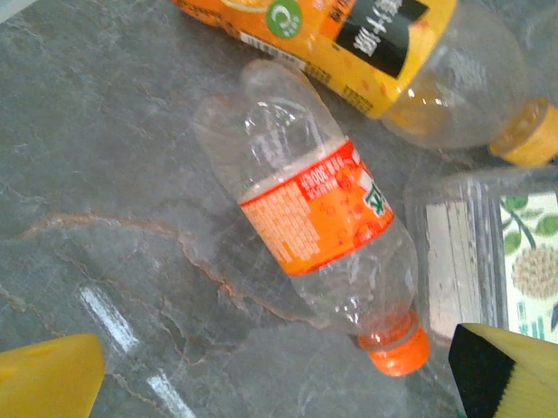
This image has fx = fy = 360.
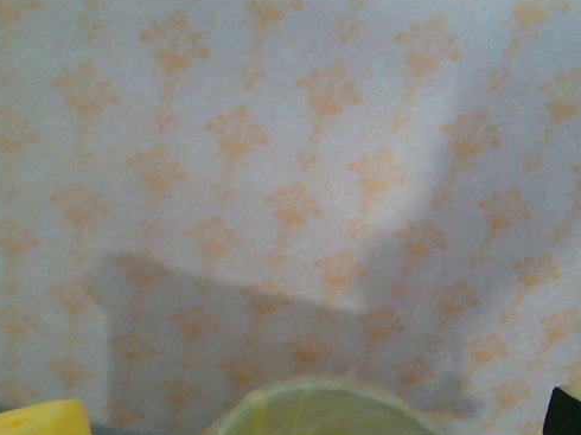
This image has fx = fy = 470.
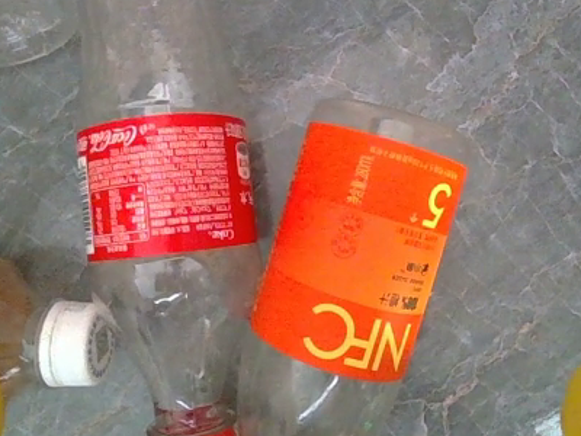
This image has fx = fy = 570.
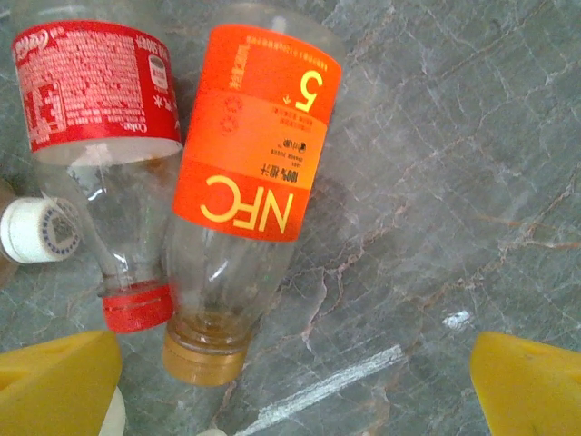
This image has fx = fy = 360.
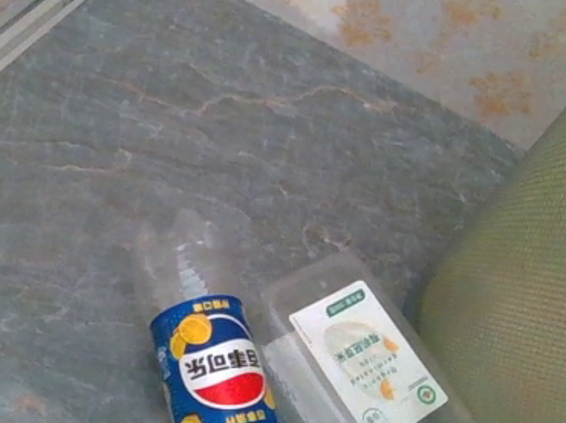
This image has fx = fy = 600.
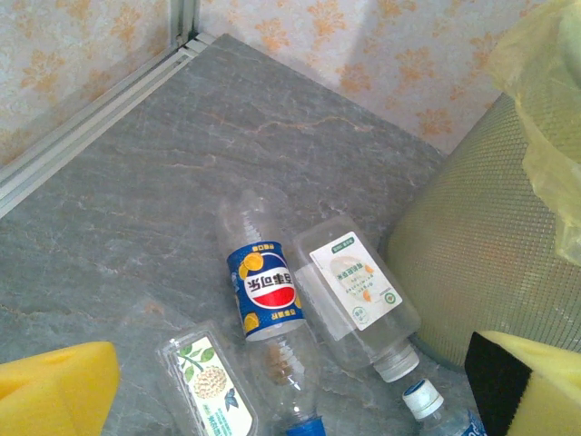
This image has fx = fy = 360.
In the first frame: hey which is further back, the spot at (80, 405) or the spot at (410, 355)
spot at (410, 355)

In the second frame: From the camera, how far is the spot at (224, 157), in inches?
18.3

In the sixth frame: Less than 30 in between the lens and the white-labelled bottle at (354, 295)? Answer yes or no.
Yes

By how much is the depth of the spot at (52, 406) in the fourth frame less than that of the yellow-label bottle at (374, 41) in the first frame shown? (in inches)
3.0

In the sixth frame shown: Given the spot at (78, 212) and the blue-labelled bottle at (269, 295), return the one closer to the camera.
blue-labelled bottle at (269, 295)

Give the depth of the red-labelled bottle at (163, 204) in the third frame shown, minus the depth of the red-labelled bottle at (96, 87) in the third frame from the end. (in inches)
1.9

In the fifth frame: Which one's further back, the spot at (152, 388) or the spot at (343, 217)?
spot at (343, 217)

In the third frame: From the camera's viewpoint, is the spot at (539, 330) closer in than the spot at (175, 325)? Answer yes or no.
No

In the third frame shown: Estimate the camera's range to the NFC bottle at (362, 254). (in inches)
7.0

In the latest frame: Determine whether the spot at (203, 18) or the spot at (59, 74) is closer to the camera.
spot at (59, 74)

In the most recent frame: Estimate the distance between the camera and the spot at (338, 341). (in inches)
13.4

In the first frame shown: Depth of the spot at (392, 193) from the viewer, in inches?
8.0

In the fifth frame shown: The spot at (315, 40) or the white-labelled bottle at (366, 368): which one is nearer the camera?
white-labelled bottle at (366, 368)

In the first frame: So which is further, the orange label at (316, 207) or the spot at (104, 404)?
spot at (104, 404)

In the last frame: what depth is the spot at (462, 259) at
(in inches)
11.5

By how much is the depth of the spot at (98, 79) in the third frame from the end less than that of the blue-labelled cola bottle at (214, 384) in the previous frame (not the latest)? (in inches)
6.7

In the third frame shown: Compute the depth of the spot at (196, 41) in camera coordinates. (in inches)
7.5

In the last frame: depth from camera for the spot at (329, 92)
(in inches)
22.6

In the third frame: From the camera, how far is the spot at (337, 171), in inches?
7.1

